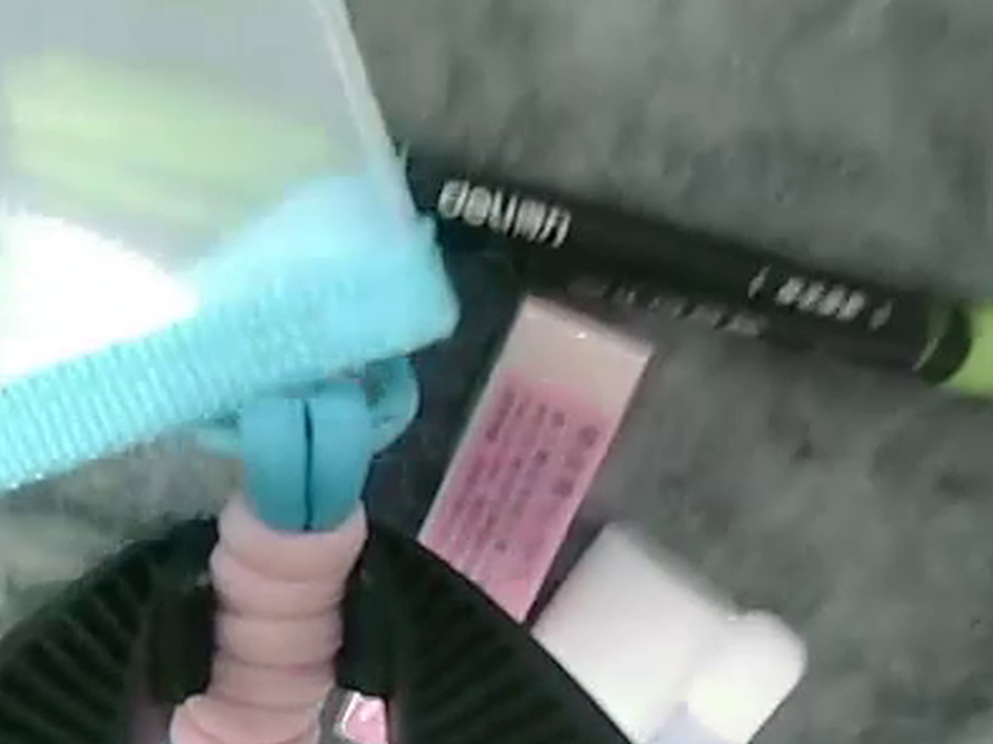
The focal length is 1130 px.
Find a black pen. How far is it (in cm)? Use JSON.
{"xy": [580, 250], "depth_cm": 14.5}
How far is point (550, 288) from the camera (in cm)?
15.1
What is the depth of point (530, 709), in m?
0.100
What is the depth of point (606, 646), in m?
0.159
